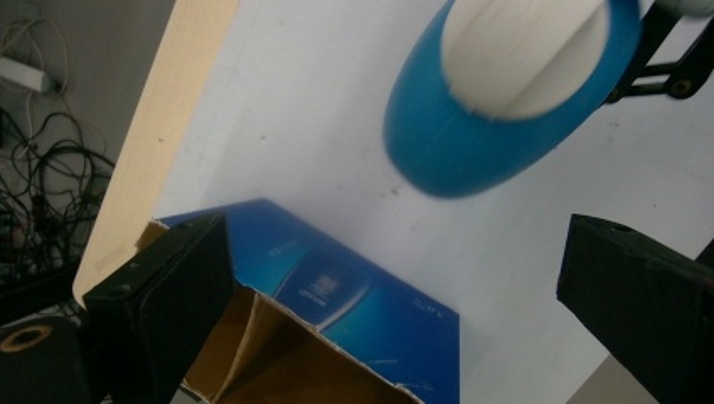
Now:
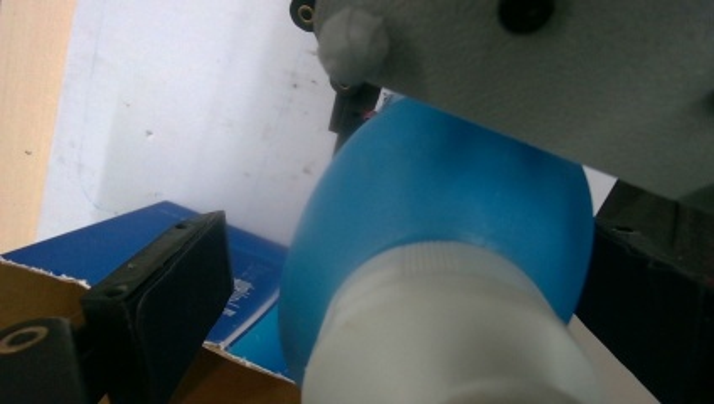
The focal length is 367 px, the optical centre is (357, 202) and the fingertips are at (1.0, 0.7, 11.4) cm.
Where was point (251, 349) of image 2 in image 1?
[341, 337]
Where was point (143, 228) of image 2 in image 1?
[241, 219]
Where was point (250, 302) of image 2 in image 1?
[337, 297]
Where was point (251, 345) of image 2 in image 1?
[341, 334]
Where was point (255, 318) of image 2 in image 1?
[342, 312]
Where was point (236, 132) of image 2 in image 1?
[337, 147]
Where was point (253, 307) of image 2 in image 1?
[340, 302]
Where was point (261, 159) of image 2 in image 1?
[355, 174]
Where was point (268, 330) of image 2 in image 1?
[354, 324]
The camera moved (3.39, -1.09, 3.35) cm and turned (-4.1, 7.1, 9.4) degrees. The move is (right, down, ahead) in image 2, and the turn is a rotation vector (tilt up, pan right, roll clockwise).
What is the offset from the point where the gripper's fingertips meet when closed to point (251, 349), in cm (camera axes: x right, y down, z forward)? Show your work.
In image 1: (341, 337)
Lens distortion: small
Without the rotation = (341, 337) rotated by (4.1, -7.1, -9.4) degrees = (316, 314)
Shift in x = 316 - 251 = 65 px
Pixels from centre = 316 - 357 = -41 px
Depth = (focal length * move right - pixels from centre * move ahead) / shift = (367 * 3.39 - (-41) * 3.35) / 65 = (1244.13 - (-137.35)) / 65 = 1381.48 / 65 = 21.3 cm
Right of the camera = (x - centre x) * depth / focal length = (251 - 357) * 21.3 / 367 = -6.2 cm
Down from the camera = (y - centre y) * depth / focal length = (349 - 202) * 21.3 / 367 = 8.5 cm
From the fingertips = (right, down, depth) - fingertips = (-6.2, 8.5, 21.3) - (1.0, 0.7, 11.4) = (-7.2, 7.8, 9.9) cm
Would closing now pinch that exact spot? no
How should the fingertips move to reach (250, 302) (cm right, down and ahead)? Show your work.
In image 1: (337, 297)
Lens distortion: small
Without the rotation = (337, 297) rotated by (4.1, -7.1, -9.4) degrees = (305, 276)
Shift in x = 305 - 250 = 55 px
Pixels from centre = 305 - 357 = -52 px
Depth = (focal length * move right - pixels from centre * move ahead) / shift = (367 * 3.39 - (-52) * 3.35) / 55 = (1244.13 - (-174.2)) / 55 = 1418.33 / 55 = 25.8 cm
Right of the camera = (x - centre x) * depth / focal length = (250 - 357) * 25.8 / 367 = -7.5 cm
Down from the camera = (y - centre y) * depth / focal length = (302 - 202) * 25.8 / 367 = 7.0 cm
From the fingertips = (right, down, depth) - fingertips = (-7.5, 7.0, 25.8) - (1.0, 0.7, 11.4) = (-8.5, 6.3, 14.4) cm
Would closing now pinch that exact spot? no
